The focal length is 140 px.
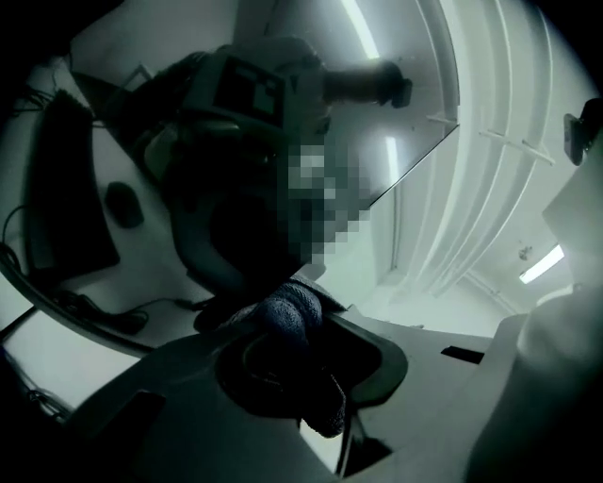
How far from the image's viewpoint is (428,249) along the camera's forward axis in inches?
49.44

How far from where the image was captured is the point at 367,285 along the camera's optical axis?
4.873ft

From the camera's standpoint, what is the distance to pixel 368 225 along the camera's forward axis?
35.19 inches

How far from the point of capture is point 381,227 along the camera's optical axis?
1.006 meters

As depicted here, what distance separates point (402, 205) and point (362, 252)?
1.613ft

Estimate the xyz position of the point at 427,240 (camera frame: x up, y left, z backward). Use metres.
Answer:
(0.008, -1.235, -1.183)

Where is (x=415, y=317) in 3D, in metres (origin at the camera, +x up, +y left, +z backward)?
(-1.321, -1.907, -1.912)

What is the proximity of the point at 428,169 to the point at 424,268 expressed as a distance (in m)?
1.727

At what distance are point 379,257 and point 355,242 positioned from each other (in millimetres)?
542

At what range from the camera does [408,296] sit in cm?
216.1

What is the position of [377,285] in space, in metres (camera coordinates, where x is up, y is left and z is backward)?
(-0.587, -0.950, -1.716)

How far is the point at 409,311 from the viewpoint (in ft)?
6.603

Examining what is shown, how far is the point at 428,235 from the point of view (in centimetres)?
113.3

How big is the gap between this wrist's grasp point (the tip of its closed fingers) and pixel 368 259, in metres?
1.179

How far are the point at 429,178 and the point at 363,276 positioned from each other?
38.00 inches

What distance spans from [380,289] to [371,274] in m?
0.490

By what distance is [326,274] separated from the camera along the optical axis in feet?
2.907

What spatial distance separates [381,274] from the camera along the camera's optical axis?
1575 mm

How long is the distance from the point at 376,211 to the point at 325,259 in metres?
0.465
